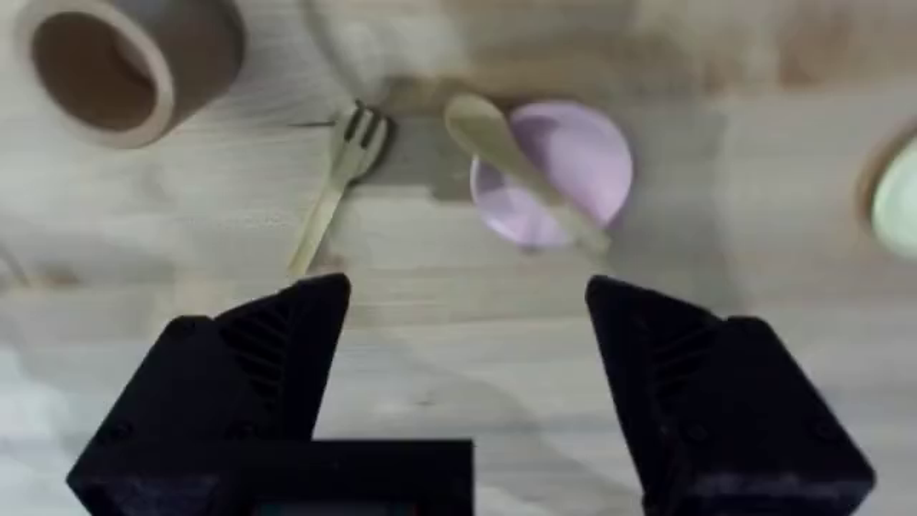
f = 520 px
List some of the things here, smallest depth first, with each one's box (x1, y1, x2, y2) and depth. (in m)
brown cup: [16, 0, 244, 148]; 0.233 m
wooden spoon: [444, 93, 612, 254]; 0.235 m
pink bowl: [471, 102, 633, 248]; 0.256 m
wooden fork: [288, 103, 391, 278]; 0.258 m

